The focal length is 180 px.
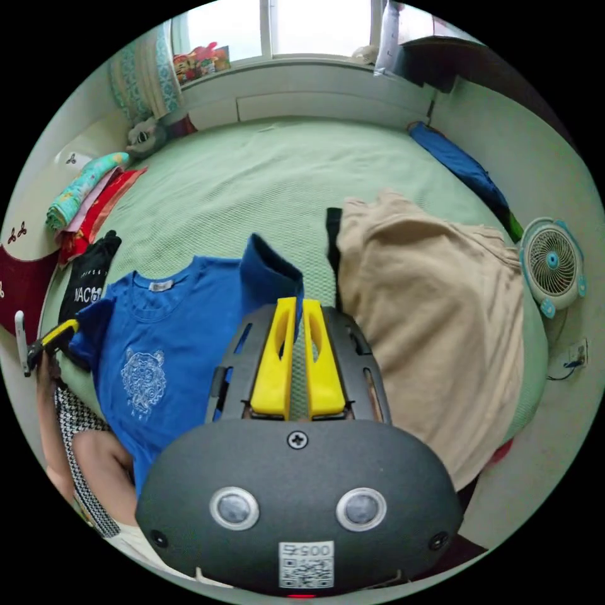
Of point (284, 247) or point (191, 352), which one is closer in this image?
point (191, 352)

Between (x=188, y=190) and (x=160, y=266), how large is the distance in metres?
0.307

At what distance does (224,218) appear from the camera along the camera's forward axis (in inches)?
13.80

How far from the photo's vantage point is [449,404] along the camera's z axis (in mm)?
94

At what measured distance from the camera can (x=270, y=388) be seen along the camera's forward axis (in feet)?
0.218

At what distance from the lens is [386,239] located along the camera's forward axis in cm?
11.1

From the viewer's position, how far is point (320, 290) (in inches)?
10.84

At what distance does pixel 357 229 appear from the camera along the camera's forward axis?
0.135 meters

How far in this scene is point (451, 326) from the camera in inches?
3.89

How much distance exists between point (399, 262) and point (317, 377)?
0.093 meters

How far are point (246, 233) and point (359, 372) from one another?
0.348 m

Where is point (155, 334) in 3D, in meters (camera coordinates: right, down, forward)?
(-0.284, 0.050, 0.259)

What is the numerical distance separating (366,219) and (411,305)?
80 millimetres

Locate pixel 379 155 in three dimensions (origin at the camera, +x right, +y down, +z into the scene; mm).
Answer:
(277, -579, 489)

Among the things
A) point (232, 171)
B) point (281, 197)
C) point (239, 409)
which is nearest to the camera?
point (239, 409)

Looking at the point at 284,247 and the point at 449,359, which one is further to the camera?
the point at 284,247

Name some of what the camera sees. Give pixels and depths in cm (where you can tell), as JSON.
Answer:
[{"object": "blue t-shirt", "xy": [151, 359], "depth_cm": 24.4}, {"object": "small fan", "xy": [553, 265]}]

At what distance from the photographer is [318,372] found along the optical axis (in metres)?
0.074
